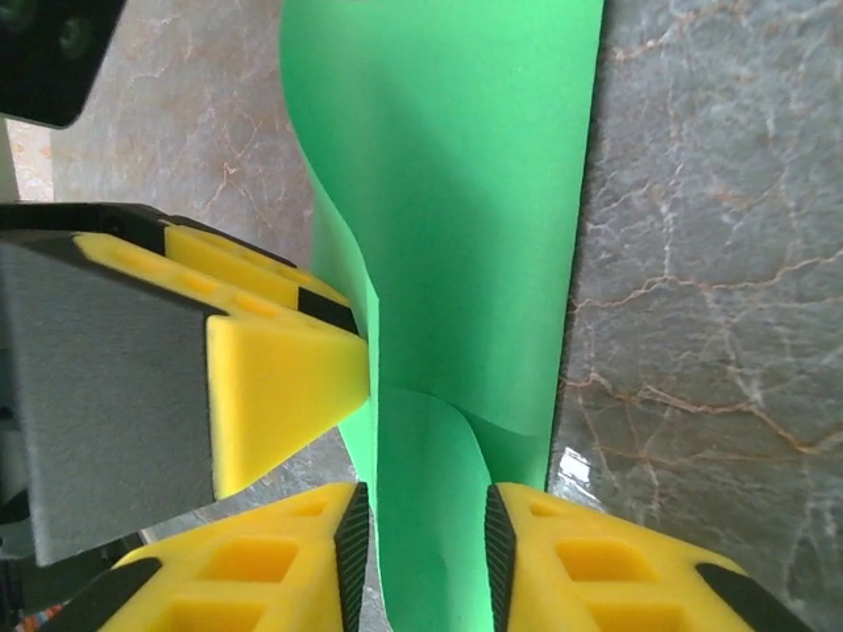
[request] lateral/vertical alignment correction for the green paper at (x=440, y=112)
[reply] The in-plane displacement between the gripper axis and the green paper at (x=440, y=112) amounts to 0.003m to the right and 0.062m up.
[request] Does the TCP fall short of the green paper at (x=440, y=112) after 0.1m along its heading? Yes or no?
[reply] no
